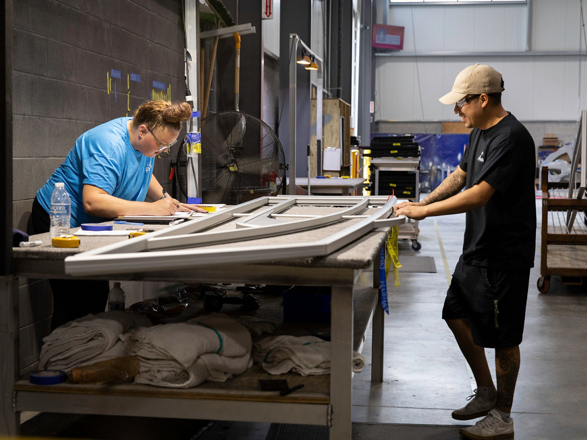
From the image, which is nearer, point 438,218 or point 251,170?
point 251,170

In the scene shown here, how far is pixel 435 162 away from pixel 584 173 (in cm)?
1370

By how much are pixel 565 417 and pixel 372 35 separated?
1763 centimetres

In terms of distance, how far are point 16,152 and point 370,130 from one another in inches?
645

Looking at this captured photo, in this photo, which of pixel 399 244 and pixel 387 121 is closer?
pixel 399 244

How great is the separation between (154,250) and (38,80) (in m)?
1.68

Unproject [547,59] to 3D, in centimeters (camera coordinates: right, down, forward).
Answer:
(808, -510, 1901)

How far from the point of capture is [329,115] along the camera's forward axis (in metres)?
9.93

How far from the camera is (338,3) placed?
12591 millimetres

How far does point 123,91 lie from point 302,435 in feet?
7.97

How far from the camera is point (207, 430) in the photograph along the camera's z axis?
2654mm

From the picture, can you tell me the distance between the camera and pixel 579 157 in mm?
5157

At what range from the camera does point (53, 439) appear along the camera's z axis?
224 centimetres

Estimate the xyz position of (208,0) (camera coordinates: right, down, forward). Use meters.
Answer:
(-0.70, -1.79, 4.90)

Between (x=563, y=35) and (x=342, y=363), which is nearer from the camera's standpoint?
(x=342, y=363)

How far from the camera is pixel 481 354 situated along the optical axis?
2.77 m

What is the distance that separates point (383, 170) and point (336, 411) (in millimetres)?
6995

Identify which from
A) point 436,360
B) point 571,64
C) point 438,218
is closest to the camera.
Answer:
point 436,360

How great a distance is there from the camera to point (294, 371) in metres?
1.87

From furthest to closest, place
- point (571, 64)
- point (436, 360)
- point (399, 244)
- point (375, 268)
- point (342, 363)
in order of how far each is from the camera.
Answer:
point (571, 64) → point (399, 244) → point (436, 360) → point (375, 268) → point (342, 363)

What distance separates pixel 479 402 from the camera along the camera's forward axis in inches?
109

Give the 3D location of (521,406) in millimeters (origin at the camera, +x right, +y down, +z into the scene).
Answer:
(1156, 946, 3028)

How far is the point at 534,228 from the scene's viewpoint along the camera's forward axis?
8.31 feet
